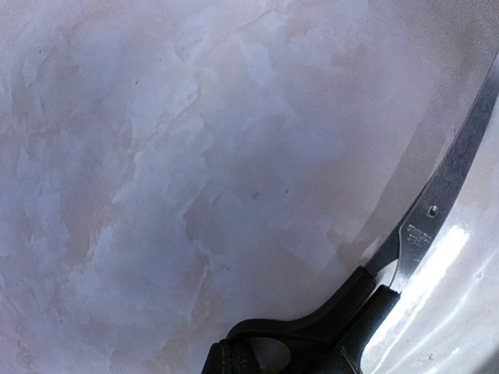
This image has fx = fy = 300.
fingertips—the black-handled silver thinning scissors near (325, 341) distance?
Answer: 3.2 centimeters
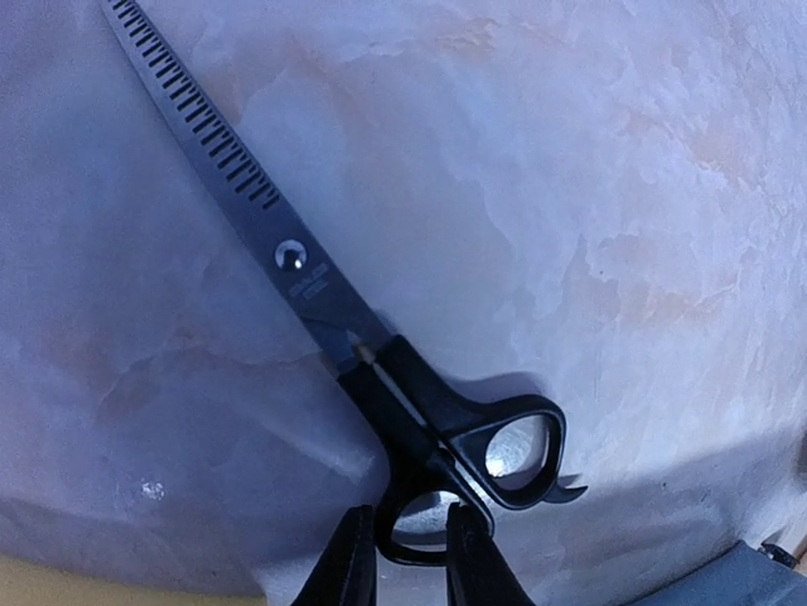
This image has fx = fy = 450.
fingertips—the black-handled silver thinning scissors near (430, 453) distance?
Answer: 1.9 centimeters
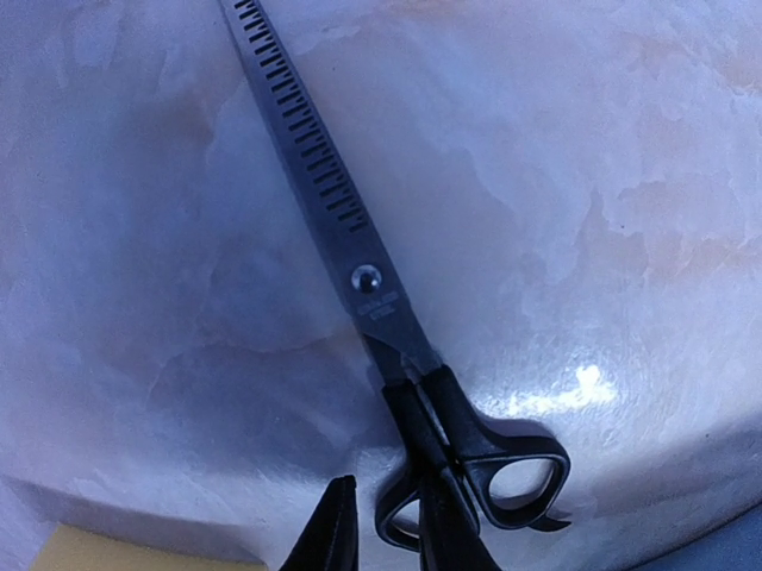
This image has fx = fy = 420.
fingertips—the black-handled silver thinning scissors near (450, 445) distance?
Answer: 2.0 centimeters
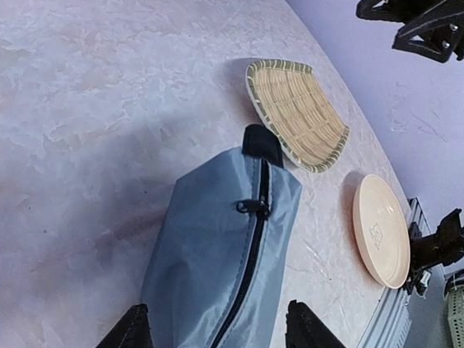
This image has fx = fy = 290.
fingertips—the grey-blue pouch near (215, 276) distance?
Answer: 5.1 centimeters
